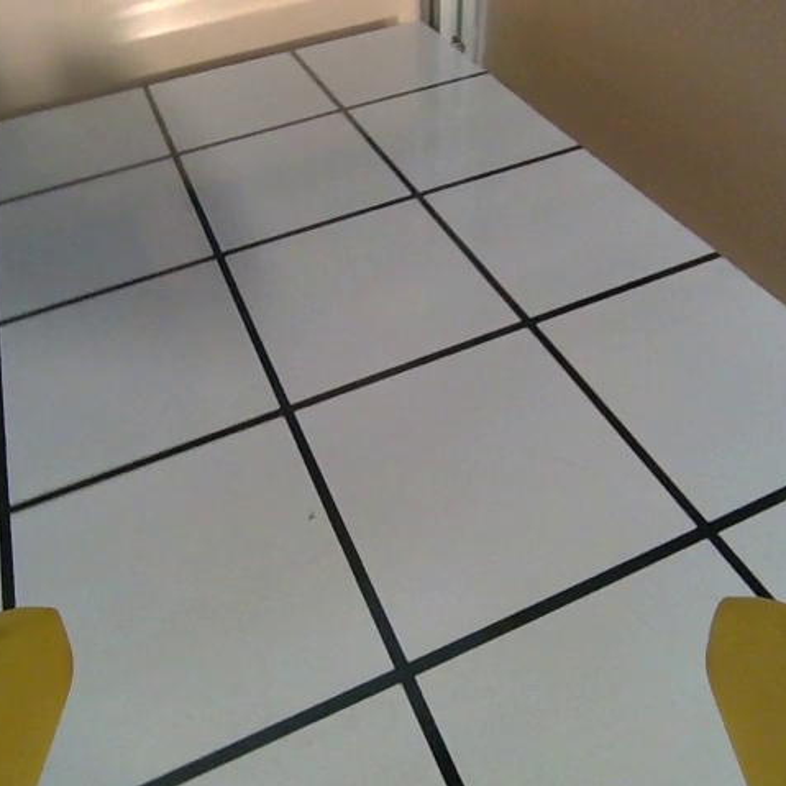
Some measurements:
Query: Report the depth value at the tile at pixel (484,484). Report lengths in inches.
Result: It's roughly 8.2 in from the lens.
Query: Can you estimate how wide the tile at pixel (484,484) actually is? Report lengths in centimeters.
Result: Probably around 9.4 cm.
